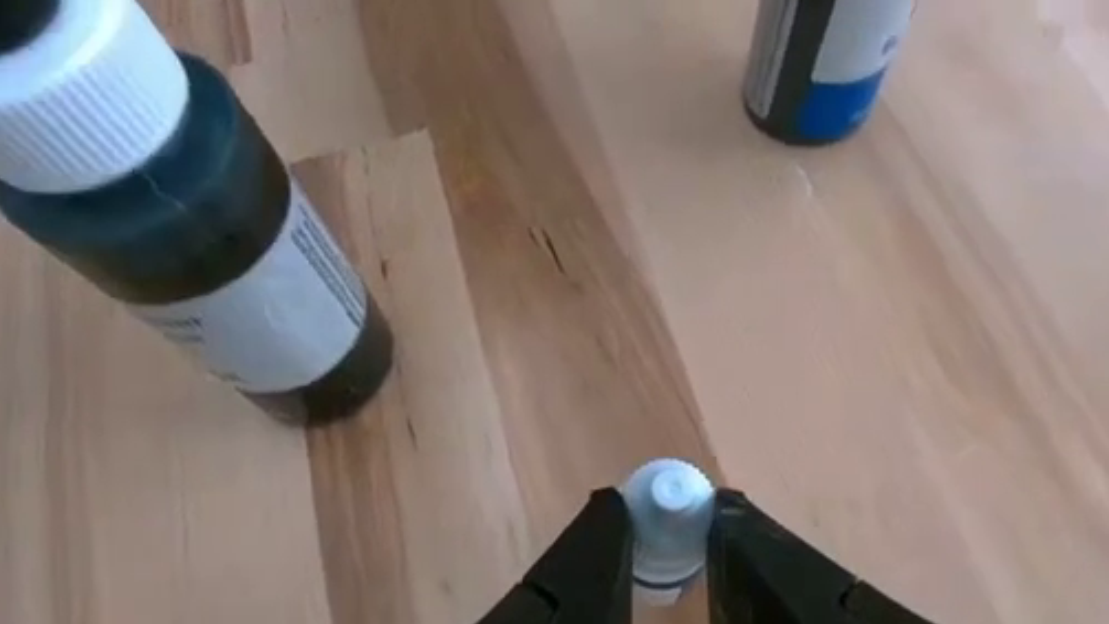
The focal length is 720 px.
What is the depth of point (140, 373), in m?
0.169
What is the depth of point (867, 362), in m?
0.166
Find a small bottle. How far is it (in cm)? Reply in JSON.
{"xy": [144, 186], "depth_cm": 9.2}
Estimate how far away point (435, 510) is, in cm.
15.6
